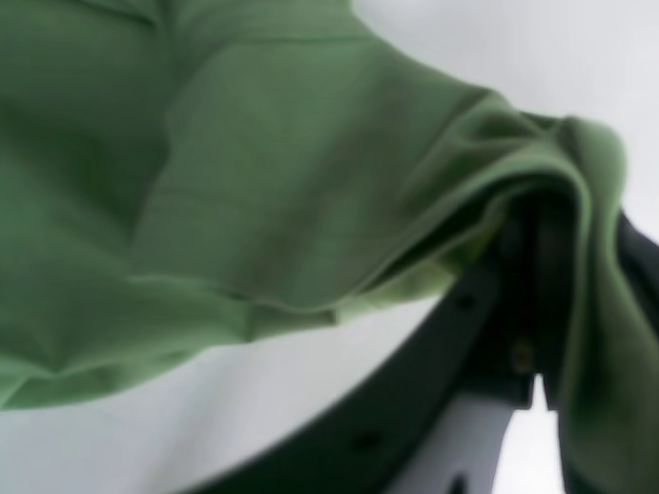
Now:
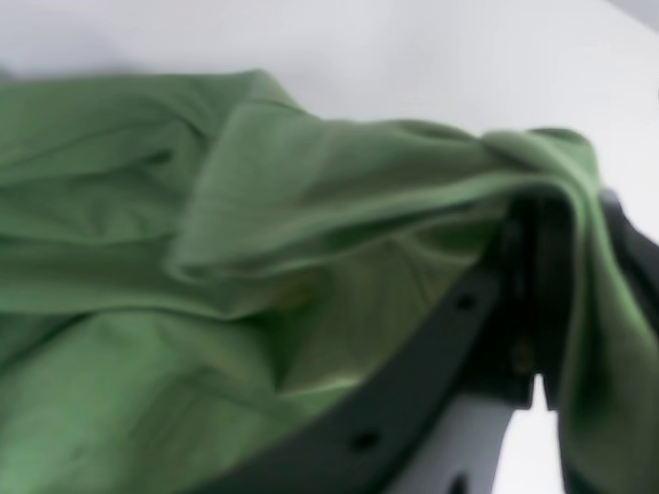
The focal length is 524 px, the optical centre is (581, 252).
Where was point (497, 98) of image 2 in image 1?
out of view
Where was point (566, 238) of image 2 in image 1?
on the gripper
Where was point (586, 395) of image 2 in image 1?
on the gripper
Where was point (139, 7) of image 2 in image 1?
out of view
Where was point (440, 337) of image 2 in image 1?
on the gripper
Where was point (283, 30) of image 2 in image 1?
out of view
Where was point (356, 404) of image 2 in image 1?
on the gripper
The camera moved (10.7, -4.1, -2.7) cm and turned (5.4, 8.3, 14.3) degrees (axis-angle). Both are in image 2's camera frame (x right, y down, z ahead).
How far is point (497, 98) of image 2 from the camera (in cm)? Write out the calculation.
Match in image 1: out of view, so can't triangulate
Depth by eye: about 40.2 cm
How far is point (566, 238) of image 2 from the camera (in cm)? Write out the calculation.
Match in image 1: it moves with the camera, so can't triangulate
Depth by eye: about 10.1 cm
